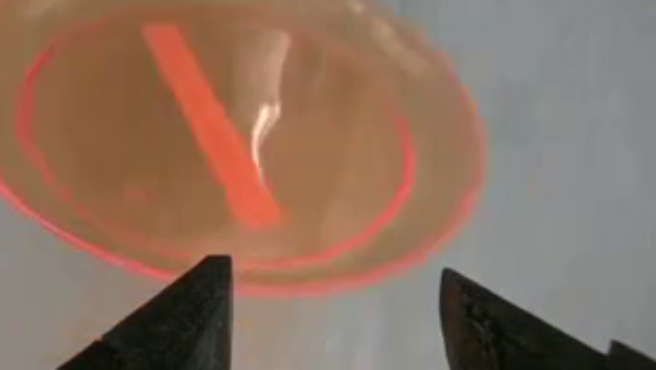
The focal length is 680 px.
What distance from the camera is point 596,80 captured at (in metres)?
0.422

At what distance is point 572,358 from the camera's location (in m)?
0.075

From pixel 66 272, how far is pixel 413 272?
0.534 feet

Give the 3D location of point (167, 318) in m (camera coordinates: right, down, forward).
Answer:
(-0.020, 0.016, 0.082)

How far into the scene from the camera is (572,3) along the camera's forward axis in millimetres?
452

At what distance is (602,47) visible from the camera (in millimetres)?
437

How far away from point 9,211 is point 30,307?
5.0cm

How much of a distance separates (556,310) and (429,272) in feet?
0.207

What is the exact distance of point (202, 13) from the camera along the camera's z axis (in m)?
0.310

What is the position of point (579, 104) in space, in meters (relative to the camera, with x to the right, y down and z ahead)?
(0.144, -0.047, 0.410)

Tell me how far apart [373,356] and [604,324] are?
11.7cm

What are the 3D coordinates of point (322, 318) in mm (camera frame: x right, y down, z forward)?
(-3, 61, 316)

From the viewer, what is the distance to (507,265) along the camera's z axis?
0.348 metres

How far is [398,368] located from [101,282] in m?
0.139

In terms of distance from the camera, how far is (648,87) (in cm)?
42.7

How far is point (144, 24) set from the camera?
30.3 cm

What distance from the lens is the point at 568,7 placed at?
1.474ft
